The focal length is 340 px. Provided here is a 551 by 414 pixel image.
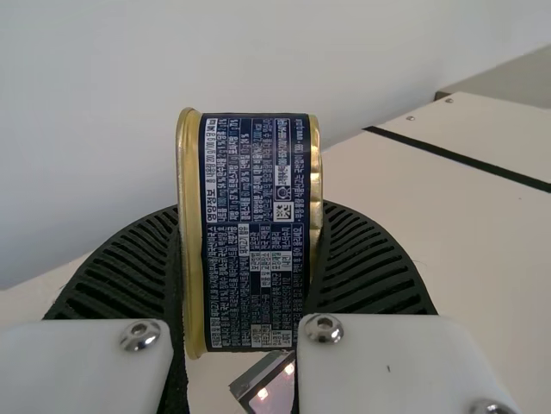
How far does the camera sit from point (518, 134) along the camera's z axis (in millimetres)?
523

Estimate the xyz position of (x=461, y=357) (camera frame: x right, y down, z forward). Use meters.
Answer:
(0.034, 0.029, 0.061)

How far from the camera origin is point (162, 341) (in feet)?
0.214

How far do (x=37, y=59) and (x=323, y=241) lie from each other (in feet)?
1.046

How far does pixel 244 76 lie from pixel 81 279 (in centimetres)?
38.2

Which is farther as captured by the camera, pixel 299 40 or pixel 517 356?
pixel 299 40

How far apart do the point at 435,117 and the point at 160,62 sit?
1.525ft

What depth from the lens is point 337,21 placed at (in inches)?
18.48

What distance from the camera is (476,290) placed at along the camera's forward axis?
300 millimetres

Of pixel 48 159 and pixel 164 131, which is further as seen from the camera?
pixel 164 131

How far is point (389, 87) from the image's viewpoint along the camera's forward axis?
0.605 meters

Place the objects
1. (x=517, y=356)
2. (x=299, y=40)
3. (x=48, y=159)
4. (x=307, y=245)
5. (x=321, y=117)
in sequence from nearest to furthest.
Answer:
(x=307, y=245) → (x=517, y=356) → (x=48, y=159) → (x=299, y=40) → (x=321, y=117)

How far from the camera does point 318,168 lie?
10.6 cm

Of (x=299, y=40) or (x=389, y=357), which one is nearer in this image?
(x=389, y=357)

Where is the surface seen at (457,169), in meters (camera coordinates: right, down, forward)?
(0.247, -0.044, 0.453)

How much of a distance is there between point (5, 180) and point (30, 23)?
13.9 centimetres

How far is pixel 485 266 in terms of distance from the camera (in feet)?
1.049

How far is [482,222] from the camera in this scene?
369 millimetres

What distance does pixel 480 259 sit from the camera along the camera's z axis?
0.328m

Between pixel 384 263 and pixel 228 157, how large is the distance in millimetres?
56

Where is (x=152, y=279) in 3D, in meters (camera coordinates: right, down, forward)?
(-0.033, 0.021, 0.089)

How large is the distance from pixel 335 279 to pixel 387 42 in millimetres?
564

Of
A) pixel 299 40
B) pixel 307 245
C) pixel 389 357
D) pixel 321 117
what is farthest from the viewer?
pixel 321 117
